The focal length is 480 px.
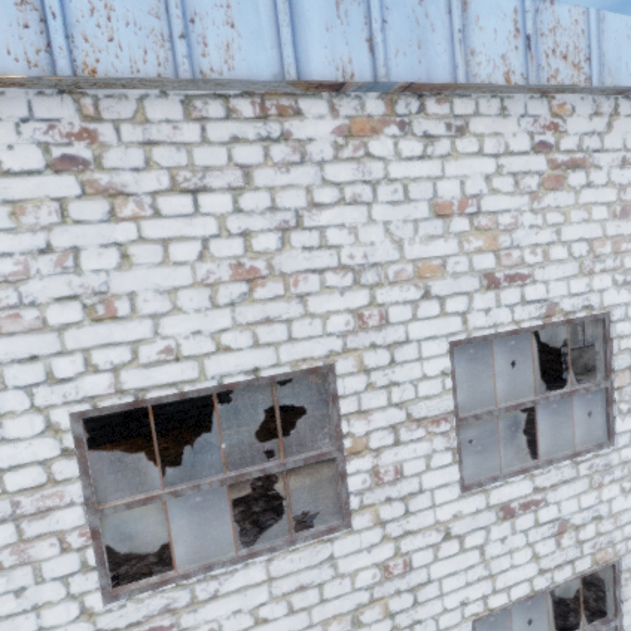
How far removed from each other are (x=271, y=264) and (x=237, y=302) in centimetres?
58

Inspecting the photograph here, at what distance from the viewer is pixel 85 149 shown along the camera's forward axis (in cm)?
465

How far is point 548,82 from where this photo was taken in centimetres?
613

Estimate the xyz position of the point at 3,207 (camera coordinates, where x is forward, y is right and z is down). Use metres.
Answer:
(4.44, -2.91, -1.00)

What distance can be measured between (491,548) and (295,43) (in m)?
6.88

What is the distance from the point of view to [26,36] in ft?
13.7

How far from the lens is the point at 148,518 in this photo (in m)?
8.94

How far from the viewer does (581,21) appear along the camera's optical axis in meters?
6.25

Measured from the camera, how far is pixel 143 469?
1136 cm

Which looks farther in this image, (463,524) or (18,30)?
(463,524)

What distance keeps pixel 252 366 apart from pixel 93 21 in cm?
363

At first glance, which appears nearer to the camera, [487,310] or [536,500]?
[487,310]

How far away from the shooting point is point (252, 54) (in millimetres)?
4845

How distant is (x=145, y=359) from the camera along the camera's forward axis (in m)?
4.95

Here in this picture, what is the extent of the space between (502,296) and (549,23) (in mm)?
3478

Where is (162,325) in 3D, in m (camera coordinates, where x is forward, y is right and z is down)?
(4.99, -1.60, 0.11)

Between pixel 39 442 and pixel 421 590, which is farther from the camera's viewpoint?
pixel 421 590

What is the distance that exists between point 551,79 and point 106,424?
43.1 feet

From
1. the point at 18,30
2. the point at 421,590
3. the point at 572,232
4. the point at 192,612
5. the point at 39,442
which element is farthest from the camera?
the point at 572,232

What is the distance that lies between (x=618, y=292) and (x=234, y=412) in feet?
35.7

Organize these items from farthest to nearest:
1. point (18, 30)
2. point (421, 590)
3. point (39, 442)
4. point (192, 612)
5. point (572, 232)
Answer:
1. point (572, 232)
2. point (421, 590)
3. point (192, 612)
4. point (39, 442)
5. point (18, 30)

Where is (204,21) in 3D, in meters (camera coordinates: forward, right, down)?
(4.67, -1.08, -2.85)

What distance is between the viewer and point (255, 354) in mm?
5345
